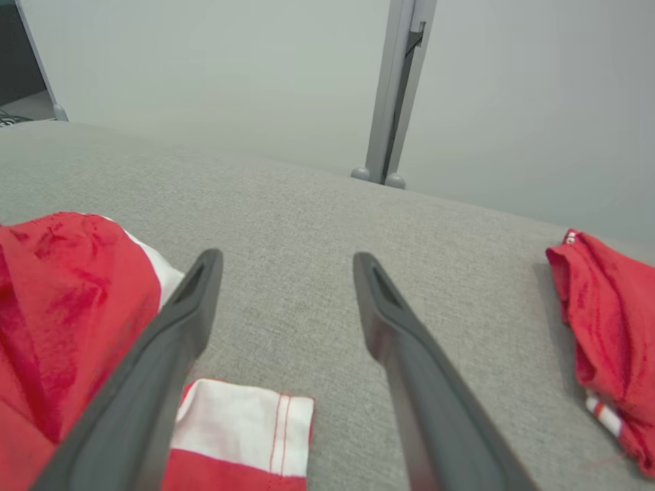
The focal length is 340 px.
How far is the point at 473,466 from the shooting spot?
0.182 ft

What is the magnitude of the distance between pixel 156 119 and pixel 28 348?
2.780 ft

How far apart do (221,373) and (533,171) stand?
616 millimetres

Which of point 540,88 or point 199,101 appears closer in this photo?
point 540,88

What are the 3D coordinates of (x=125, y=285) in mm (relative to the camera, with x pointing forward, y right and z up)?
(182, -118, -23)

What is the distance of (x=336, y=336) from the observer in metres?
0.218

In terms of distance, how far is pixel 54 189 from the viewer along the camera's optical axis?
32.8 cm

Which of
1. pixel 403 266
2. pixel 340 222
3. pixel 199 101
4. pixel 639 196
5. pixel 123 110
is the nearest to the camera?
pixel 403 266

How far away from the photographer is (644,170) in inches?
21.37

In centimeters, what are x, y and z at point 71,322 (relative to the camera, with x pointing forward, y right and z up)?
(16.1, -13.5, -4.1)

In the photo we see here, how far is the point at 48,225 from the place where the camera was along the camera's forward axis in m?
0.209

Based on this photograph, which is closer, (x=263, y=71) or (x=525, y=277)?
(x=525, y=277)

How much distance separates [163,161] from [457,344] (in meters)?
0.383

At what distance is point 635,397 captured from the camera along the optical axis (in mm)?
183

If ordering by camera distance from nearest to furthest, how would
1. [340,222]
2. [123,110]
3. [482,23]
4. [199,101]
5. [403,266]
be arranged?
[403,266]
[340,222]
[482,23]
[199,101]
[123,110]

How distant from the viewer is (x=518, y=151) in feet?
1.944

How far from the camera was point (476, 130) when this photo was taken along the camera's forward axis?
1.957 feet

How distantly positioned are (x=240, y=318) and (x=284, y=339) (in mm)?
34

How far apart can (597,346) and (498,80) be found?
1.554ft

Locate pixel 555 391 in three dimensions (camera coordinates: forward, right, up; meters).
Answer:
(0.207, 0.133, -0.086)

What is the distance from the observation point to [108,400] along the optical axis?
0.055 metres

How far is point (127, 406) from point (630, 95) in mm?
684
